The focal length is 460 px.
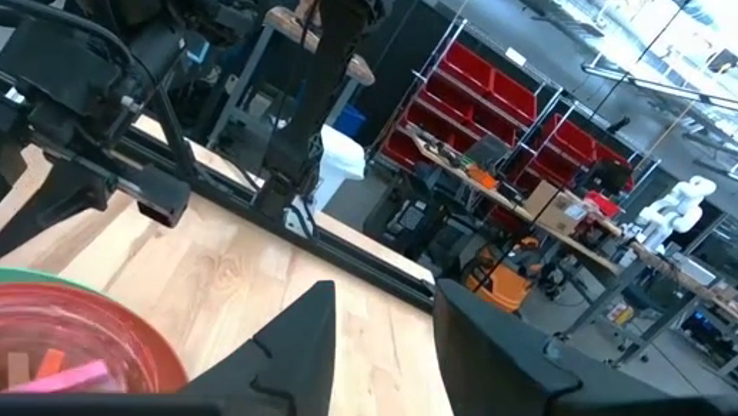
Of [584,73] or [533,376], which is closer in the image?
[533,376]

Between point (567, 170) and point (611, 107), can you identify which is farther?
point (611, 107)

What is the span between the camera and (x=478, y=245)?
3384mm

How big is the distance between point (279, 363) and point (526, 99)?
4.90 m

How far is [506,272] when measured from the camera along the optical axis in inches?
126.63

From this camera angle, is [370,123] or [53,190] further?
[370,123]

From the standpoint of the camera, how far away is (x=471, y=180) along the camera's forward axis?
3.22 m

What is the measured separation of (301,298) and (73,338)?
328 mm

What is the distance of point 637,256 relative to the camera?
3.66m

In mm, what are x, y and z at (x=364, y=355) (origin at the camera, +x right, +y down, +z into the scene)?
(-7, 197, 616)

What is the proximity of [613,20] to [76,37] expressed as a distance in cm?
554.9

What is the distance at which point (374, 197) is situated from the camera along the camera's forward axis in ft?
13.09

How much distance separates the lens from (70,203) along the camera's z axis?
0.28 metres

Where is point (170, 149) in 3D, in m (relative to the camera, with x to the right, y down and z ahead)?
(-0.305, -0.089, 0.689)

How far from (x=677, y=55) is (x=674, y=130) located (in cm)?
87.2

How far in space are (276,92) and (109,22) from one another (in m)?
2.91

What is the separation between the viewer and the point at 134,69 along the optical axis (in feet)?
0.98

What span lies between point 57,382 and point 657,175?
6.03 meters

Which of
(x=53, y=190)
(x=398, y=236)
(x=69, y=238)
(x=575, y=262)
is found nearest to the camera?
(x=53, y=190)

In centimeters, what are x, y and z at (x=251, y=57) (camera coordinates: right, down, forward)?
(-71.4, -90.6, 277.2)

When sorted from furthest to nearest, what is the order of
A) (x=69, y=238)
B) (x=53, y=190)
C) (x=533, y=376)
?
(x=69, y=238) > (x=53, y=190) > (x=533, y=376)

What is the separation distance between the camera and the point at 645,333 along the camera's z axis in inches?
149.10

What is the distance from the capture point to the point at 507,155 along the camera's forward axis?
4.53 meters
